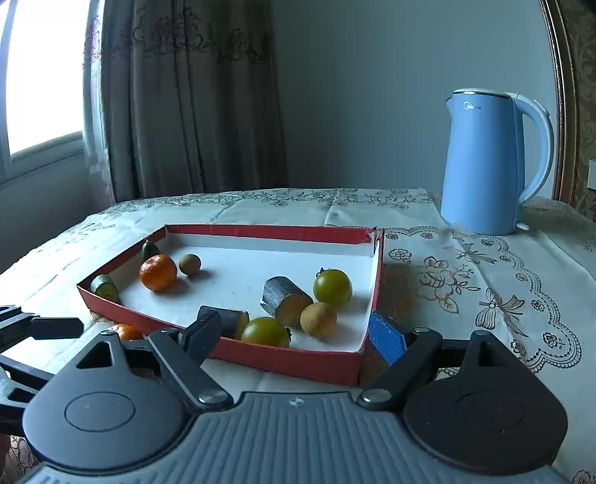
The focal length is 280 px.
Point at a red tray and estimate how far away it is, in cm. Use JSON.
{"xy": [260, 357], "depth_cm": 18.0}
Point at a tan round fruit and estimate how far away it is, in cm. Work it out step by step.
Location: (318, 321)
Edges: (302, 312), (335, 327)
Span in the image = sqrt((335 - 302)^2 + (327 - 312)^2) = 36 px
True span: about 2.9 cm
Distance from the camera = focal length * true span / span in the image = 280 * 2.9 / 36 = 22.6 cm
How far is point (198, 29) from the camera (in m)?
0.80
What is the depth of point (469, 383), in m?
0.05
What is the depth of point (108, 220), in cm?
59.5
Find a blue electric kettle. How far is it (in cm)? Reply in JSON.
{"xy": [487, 164], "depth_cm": 34.0}
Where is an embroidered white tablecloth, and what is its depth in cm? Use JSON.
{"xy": [484, 290], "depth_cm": 24.4}
